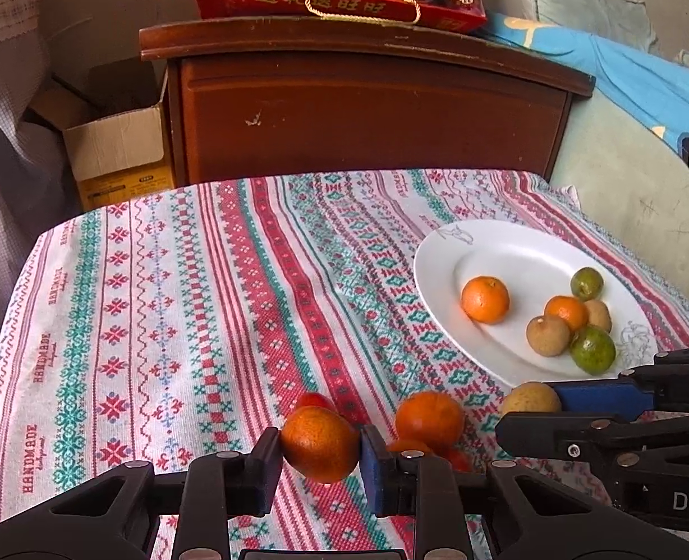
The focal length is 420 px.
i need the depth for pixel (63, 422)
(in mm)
175 millimetres

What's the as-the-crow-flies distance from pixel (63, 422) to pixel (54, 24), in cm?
71.0 centimetres

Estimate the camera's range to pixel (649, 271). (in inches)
13.8 inches

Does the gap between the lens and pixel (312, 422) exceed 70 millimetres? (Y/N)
Y

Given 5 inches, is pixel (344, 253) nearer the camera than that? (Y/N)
N

